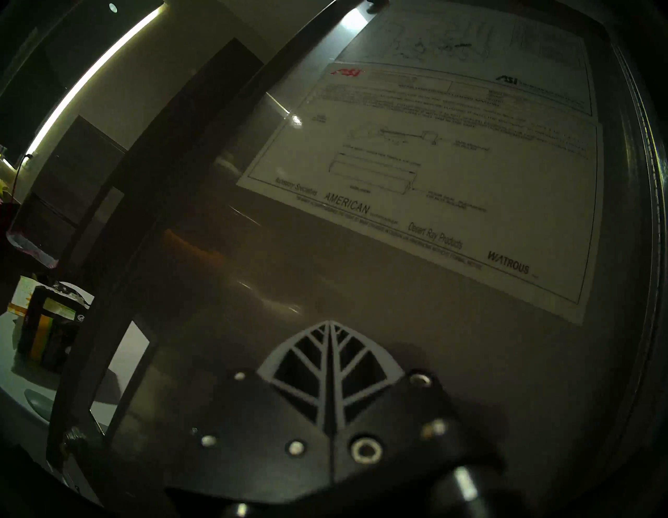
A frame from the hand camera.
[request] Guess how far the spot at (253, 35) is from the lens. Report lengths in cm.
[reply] around 162.3 cm
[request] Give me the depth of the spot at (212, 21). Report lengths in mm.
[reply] around 1716 mm
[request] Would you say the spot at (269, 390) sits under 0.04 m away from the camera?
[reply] no
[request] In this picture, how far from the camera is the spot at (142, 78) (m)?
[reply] around 1.617 m
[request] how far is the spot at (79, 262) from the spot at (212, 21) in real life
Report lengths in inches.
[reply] around 82.7 in
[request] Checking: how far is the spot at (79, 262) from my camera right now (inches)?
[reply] around 44.5 in
